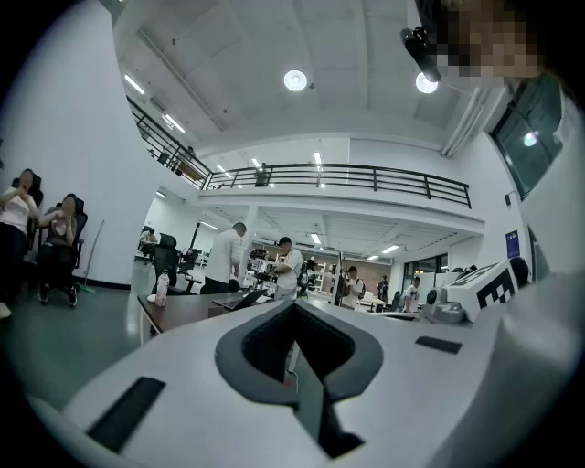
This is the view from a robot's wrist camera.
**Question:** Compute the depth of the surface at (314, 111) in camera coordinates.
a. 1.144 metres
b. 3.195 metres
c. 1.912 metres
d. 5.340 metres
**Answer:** b. 3.195 metres

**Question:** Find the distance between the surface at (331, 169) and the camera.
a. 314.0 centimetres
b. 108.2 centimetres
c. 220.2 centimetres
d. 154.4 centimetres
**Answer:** a. 314.0 centimetres

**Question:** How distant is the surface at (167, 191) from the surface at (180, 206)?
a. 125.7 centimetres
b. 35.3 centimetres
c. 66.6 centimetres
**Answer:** c. 66.6 centimetres

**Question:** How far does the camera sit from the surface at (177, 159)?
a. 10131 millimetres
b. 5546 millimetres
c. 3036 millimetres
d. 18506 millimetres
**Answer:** c. 3036 millimetres

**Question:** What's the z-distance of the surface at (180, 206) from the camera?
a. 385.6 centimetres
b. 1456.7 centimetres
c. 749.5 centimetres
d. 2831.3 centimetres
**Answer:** a. 385.6 centimetres

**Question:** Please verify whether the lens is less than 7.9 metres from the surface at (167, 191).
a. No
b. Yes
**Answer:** b. Yes

